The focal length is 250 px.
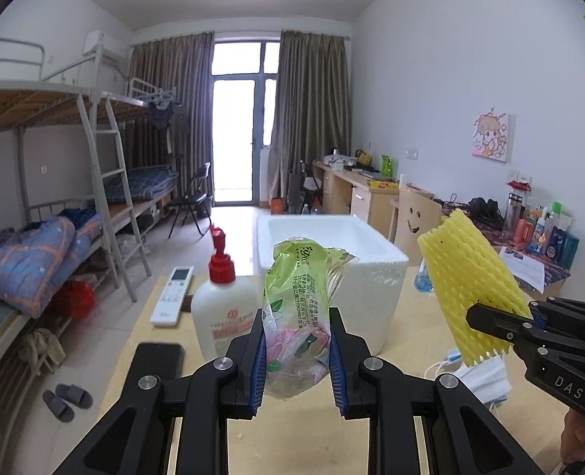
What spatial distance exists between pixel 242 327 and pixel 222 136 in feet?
12.119

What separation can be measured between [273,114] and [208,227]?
189.6 centimetres

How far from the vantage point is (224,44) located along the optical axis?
2.893 meters

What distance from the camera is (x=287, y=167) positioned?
345.8cm

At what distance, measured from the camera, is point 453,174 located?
58.54 inches

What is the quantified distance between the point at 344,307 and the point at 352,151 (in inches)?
139.67

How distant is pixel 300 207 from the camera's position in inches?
130.27

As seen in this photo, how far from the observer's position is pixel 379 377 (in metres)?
0.069

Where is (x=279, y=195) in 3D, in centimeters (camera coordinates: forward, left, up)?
(361.7, 18.6, 59.7)

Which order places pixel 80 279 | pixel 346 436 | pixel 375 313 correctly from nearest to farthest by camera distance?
pixel 346 436 → pixel 375 313 → pixel 80 279

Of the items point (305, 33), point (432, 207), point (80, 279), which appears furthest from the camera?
point (305, 33)

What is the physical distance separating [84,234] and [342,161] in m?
2.552

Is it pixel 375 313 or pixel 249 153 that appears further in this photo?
pixel 249 153

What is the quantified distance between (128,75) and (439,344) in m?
4.418

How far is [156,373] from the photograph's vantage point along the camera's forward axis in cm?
26.5

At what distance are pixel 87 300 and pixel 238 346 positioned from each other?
1.727m

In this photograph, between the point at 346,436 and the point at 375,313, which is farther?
the point at 375,313

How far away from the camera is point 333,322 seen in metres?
0.105

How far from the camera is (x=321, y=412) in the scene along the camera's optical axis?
0.248 meters

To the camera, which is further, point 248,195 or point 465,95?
point 248,195

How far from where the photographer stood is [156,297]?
43.6 centimetres

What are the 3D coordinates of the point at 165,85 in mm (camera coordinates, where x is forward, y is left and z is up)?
(2821, 1812, 2197)

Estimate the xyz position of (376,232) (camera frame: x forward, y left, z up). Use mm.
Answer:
(361, -123, 8)
